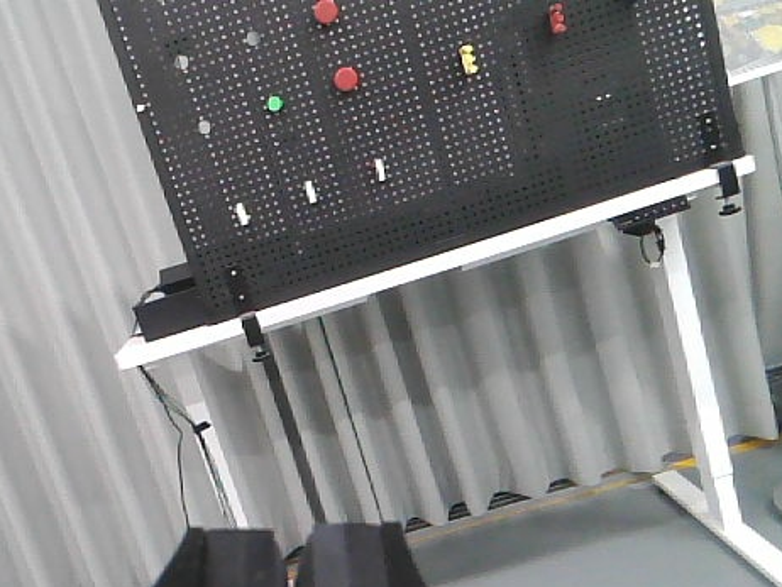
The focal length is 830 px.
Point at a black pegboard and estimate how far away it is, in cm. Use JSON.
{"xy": [532, 119], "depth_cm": 142.6}
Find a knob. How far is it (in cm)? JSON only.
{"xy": [180, 63], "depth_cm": 139.2}
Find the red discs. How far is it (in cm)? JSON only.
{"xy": [346, 80], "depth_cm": 139.8}
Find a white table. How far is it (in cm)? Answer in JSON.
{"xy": [447, 261], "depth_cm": 144.2}
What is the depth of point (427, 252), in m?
1.47
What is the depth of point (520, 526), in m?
2.18
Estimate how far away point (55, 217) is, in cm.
216.6
